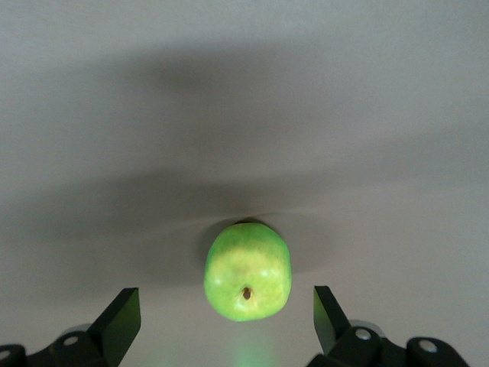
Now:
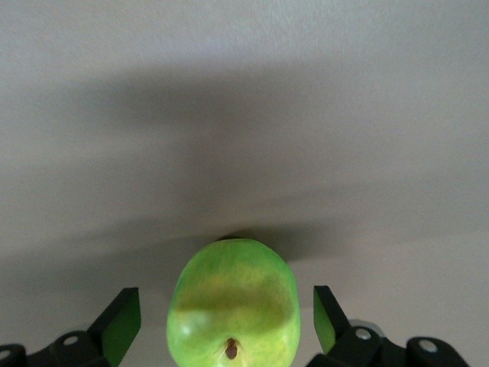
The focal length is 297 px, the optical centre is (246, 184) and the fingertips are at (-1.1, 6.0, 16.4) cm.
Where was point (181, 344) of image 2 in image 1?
[215, 289]
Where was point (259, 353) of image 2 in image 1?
[265, 295]
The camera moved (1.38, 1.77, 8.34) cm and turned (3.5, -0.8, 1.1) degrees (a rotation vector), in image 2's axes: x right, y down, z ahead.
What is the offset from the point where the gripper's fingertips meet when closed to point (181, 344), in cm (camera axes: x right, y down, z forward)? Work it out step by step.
Same point in image 1: (215, 289)
Lens distortion: small
With the camera's turn undone = (215, 289) rotated by (-3.5, 0.8, -1.1) degrees = (221, 310)
Parallax in x = 221 - 181 = 40 px
Pixels from centre = 221 - 246 = -25 px
Depth = (focal length · move right - pixels from centre · move ahead) / parallax = (297 · 1.38 - (-25) · 8.34) / 40 = (409.86 - (-208.5)) / 40 = 618.36 / 40 = 15.5 cm
Right of the camera = (x - centre x) · depth / focal length = (181 - 246) · 15.5 / 297 = -3.4 cm
Down from the camera = (y - centre y) · depth / focal length = (344 - 184) · 15.5 / 297 = 8.4 cm
From the fingertips = (right, down, depth) - fingertips = (-3.4, 8.4, 15.5) - (-1.1, 6.0, 16.4) = (-2.3, 2.4, -0.9) cm
Between the fingers? no
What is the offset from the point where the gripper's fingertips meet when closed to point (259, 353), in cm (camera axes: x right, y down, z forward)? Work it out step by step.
Same point in image 1: (265, 295)
Lens distortion: small
With the camera's turn undone = (265, 295) rotated by (-3.5, 0.8, -1.1) degrees = (272, 316)
Parallax in y = 316 - 353 = -37 px
Pixels from centre = 316 - 184 = 132 px
Depth = (focal length · move down - pixels from centre · move ahead) / parallax = (297 · 1.77 - 132 · 8.34) / (-37) = (525.69 - 1100.88) / (-37) = -575.19 / (-37) = 15.5 cm
Right of the camera = (x - centre x) · depth / focal length = (259 - 246) · 15.5 / 297 = 0.7 cm
Down from the camera = (y - centre y) · depth / focal length = (353 - 184) · 15.5 / 297 = 8.8 cm
From the fingertips = (right, down, depth) - fingertips = (0.7, 8.8, 15.5) - (-1.1, 6.0, 16.4) = (1.8, 2.8, -0.9) cm
Between the fingers? no
